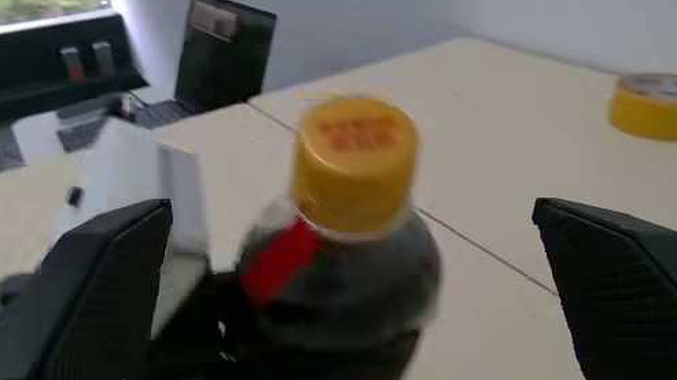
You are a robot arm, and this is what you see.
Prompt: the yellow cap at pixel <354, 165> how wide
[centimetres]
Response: roughly 2.4 cm

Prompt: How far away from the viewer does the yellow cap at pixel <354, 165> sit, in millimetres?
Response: Roughly 104 mm from the viewpoint.

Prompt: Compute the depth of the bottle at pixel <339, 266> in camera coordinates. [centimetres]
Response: Estimated at 12.5 cm.

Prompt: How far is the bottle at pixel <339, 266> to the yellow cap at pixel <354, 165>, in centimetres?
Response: Just about 3.2 cm.

